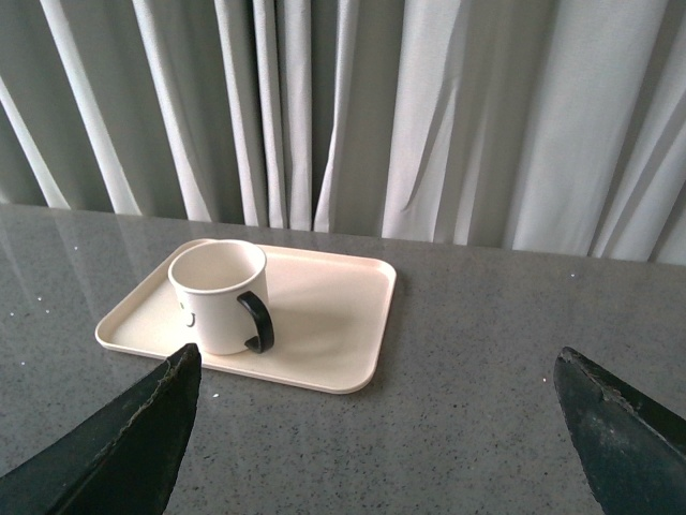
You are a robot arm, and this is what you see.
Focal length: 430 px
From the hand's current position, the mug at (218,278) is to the left.
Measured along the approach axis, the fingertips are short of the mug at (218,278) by 31 cm.
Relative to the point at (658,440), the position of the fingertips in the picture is higher.
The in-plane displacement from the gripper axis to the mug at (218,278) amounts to 14 cm left and 17 cm down.
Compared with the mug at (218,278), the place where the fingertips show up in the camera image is lower.
